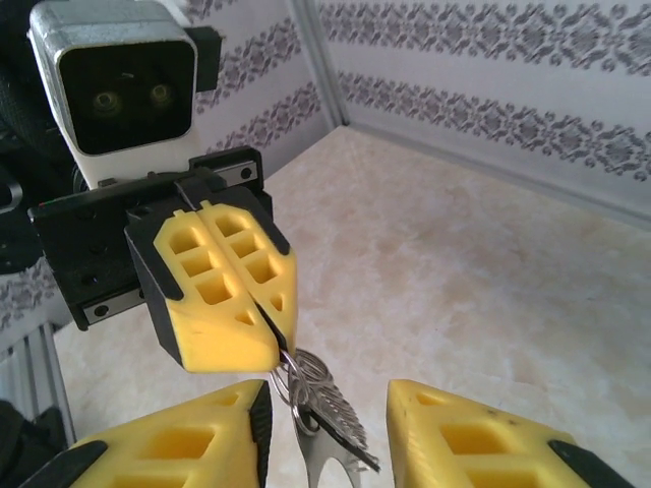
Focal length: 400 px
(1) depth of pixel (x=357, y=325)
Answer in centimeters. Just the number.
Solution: 52.4
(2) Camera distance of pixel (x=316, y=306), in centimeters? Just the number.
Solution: 56.7
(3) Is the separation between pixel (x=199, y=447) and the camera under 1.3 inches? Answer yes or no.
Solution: No.
